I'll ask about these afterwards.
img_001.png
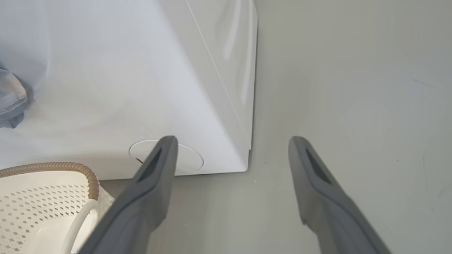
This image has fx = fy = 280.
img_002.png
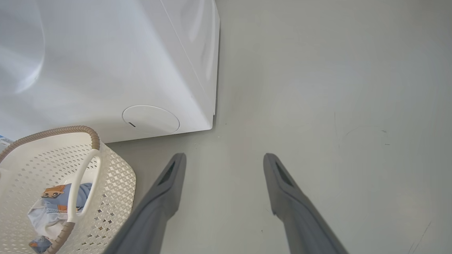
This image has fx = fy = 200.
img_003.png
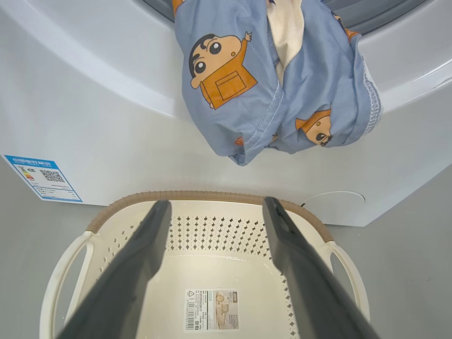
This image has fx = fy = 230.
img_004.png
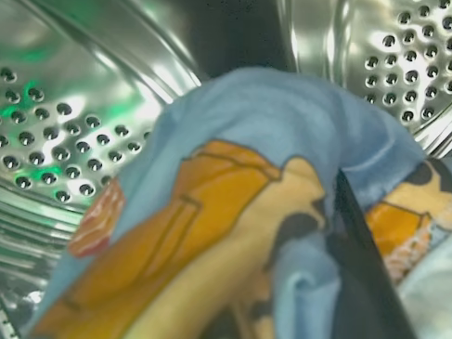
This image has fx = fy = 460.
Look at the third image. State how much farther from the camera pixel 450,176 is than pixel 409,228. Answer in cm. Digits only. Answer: 11.3
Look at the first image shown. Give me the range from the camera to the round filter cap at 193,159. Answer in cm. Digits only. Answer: 39.7
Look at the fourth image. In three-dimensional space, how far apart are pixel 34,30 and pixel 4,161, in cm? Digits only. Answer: 10.0
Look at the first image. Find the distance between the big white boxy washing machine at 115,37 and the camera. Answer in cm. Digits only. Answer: 22.5
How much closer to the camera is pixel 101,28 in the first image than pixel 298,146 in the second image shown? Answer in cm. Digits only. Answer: 13.3
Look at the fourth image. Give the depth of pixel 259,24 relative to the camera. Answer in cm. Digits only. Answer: 28.8
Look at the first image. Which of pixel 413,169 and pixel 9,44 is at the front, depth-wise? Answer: pixel 9,44
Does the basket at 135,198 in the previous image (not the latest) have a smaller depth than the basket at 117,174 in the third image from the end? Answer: yes
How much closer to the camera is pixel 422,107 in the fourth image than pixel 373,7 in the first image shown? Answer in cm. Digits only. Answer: 20.9
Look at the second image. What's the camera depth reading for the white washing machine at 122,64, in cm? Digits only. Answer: 24.7
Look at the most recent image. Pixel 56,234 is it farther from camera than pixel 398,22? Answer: yes
